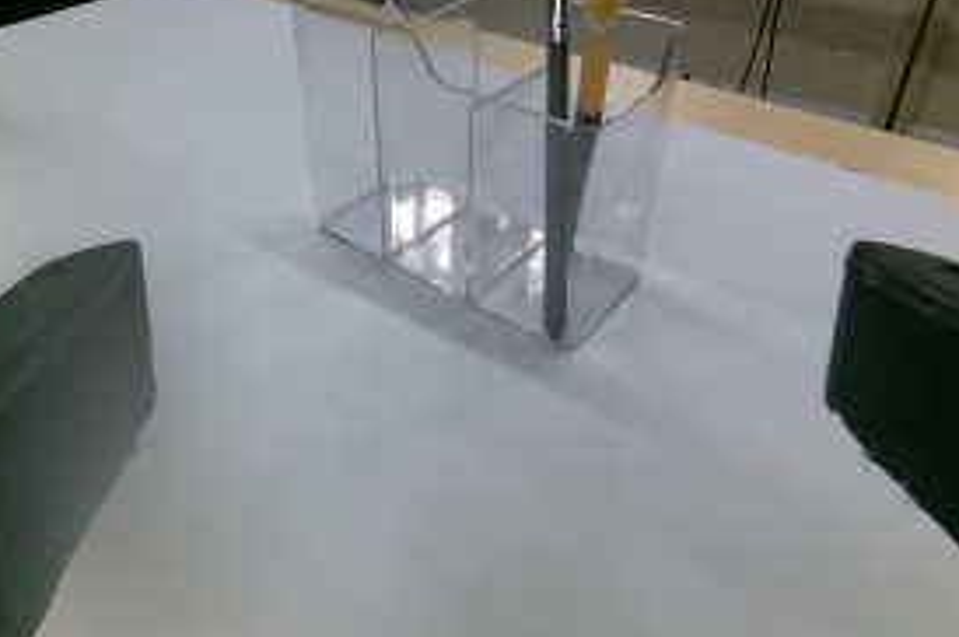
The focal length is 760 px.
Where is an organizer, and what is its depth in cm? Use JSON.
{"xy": [435, 134], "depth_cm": 25.1}
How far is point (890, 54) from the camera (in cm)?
131.7
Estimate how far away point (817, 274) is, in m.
0.29
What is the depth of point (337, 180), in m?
0.30
